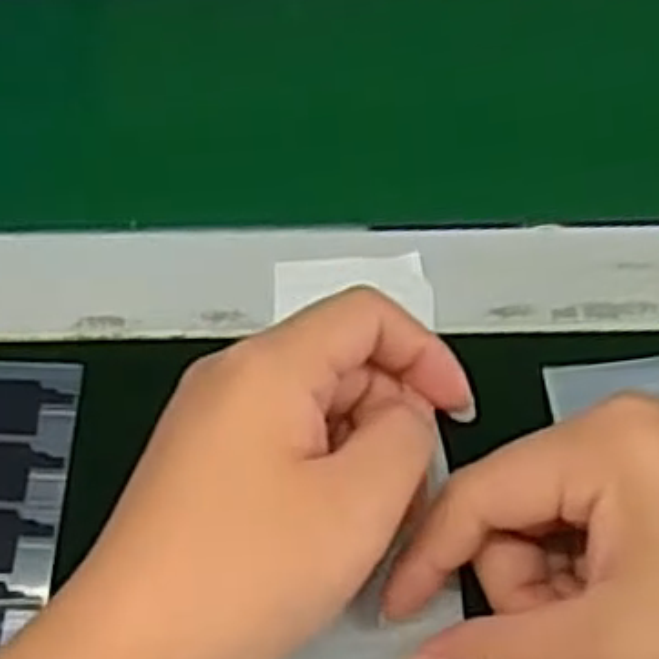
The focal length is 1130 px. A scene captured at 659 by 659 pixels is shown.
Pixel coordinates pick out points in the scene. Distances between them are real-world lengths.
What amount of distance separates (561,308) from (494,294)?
21 mm

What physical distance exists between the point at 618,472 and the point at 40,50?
41.1 cm

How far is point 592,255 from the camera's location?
382 millimetres

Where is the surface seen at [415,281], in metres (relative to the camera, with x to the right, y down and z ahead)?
(0.027, -0.016, 0.366)

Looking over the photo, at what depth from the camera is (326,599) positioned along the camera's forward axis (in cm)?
26.0

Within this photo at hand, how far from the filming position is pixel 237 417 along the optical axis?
262 mm

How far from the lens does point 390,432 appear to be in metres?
0.277

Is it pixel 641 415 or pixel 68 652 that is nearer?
pixel 68 652

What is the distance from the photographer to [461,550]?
0.287 m

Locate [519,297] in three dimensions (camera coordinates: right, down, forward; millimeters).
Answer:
(60, -10, 366)

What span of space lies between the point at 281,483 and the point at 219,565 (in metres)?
0.023

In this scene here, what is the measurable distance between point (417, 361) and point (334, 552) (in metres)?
0.064

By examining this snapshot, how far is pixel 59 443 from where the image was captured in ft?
1.087

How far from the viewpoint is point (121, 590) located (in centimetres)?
24.7

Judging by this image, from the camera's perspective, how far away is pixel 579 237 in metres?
0.388

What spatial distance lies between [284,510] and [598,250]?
0.175 metres

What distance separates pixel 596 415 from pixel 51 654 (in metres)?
0.137

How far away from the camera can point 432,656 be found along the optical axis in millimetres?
286

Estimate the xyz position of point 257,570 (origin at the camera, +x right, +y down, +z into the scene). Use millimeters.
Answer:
(-16, 54, 254)

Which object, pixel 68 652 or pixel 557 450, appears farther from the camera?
pixel 557 450
